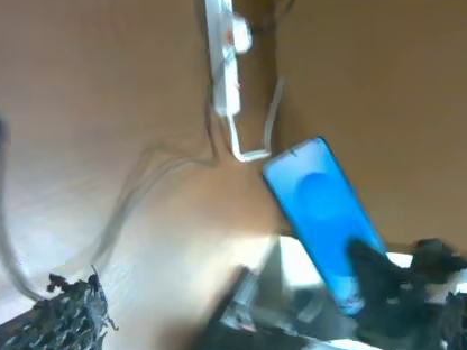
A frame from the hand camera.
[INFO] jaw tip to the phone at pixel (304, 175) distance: 24.5 centimeters
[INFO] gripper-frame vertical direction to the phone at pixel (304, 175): down
